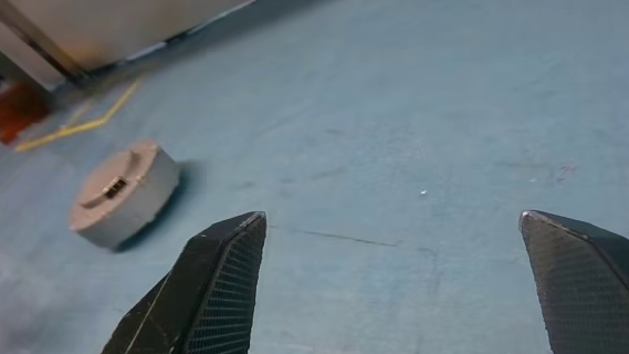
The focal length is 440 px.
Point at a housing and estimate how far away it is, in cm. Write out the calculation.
Pixel: (125, 193)
Edge pixels: (82, 236), (166, 152)
Size in the image = sqrt((166 - 82)**2 + (236 - 152)**2) = 119 px
Physical size ~ 8.7 cm
Depth = focal length * physical size / size in the image = 440 * 8.7 / 119 = 32.2 cm
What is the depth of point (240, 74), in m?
0.467
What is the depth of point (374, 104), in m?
0.292
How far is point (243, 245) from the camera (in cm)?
9.0
